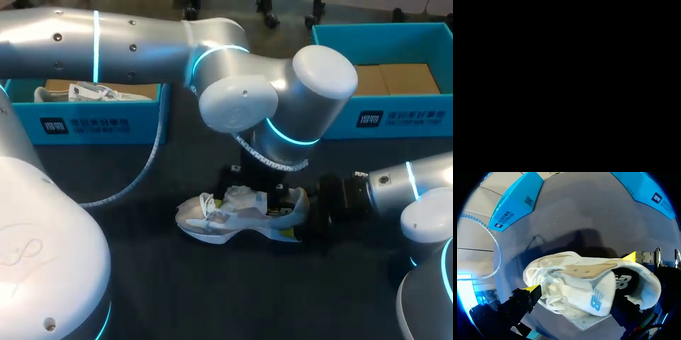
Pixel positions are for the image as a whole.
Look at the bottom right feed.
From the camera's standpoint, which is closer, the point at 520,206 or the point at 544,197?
the point at 520,206

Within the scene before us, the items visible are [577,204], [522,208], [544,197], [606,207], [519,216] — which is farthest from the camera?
[519,216]

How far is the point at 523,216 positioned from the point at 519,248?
0.153 metres

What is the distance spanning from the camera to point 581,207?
0.180m

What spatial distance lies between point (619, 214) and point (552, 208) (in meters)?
0.214

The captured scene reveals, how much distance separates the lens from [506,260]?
0.297m

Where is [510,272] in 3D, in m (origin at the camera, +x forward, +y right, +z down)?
(0.282, -0.291, 0.071)

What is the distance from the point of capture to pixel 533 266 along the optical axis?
0.461 ft

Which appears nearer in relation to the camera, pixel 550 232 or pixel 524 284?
pixel 550 232

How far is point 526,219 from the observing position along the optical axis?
25.3 centimetres

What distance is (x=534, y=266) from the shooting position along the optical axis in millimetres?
141

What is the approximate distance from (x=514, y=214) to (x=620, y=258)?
42.7 centimetres

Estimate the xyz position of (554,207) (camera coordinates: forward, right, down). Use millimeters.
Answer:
(210, -49, -173)

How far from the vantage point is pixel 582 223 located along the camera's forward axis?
18.0 centimetres

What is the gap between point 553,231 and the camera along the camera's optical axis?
0.674 ft

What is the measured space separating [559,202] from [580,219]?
11.1 centimetres

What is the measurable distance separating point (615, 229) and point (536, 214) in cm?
28.0

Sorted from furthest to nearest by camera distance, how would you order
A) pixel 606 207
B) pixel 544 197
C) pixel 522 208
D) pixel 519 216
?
1. pixel 519 216
2. pixel 544 197
3. pixel 522 208
4. pixel 606 207

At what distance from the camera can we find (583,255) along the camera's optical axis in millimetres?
178

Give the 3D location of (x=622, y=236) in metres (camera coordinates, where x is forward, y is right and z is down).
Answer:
(0.146, 0.137, -0.054)

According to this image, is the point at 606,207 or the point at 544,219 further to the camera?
the point at 544,219

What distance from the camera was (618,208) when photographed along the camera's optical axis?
5.72 inches

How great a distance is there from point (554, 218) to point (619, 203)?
0.216 m
